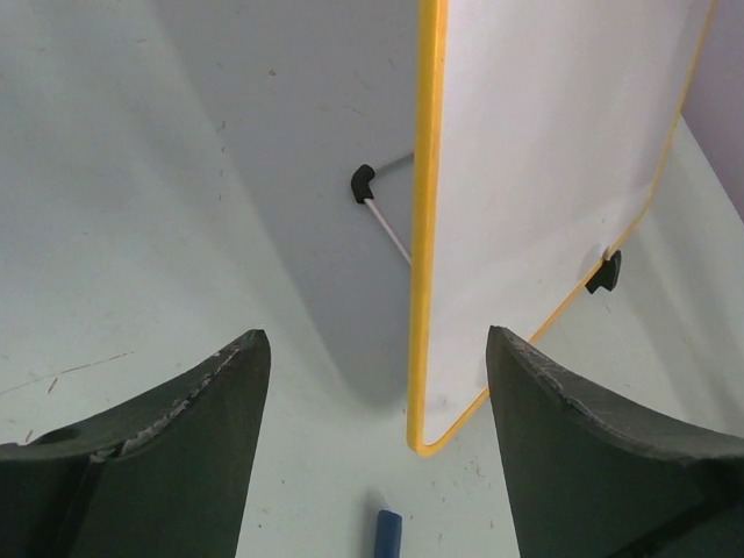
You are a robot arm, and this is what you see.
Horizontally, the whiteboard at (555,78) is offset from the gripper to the right.
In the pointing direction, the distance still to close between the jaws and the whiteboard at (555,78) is 4 in.
